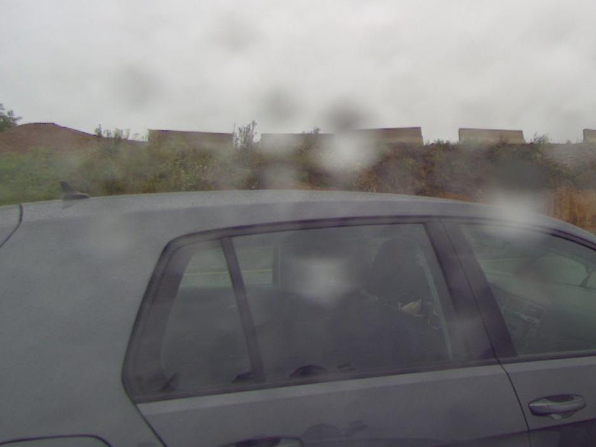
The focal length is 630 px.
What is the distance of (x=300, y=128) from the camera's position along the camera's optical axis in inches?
1058

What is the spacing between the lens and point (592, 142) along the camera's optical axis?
2866cm

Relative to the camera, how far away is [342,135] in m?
27.6

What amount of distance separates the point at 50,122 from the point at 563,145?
2574 cm

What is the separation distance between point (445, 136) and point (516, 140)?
12.7ft

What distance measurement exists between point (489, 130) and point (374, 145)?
7199mm

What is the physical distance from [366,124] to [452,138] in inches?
159

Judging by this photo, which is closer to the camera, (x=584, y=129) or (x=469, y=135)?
(x=469, y=135)

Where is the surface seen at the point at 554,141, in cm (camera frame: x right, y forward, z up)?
(1232, 2880, 372)

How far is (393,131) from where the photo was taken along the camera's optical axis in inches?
1155

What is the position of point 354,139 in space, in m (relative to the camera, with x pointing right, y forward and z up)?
(2.60, 27.66, 3.55)

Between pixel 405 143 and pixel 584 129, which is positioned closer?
pixel 405 143

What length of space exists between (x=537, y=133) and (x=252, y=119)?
590 inches

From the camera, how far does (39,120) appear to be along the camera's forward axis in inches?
1335

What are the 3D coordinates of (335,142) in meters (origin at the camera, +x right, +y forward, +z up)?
(1.67, 27.06, 3.34)

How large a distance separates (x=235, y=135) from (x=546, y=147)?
14.9 meters

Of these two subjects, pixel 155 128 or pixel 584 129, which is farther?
pixel 584 129

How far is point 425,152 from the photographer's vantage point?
27.5 meters

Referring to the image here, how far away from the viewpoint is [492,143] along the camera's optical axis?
28.3 m

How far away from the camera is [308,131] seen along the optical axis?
2678 cm

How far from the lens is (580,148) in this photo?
2840cm
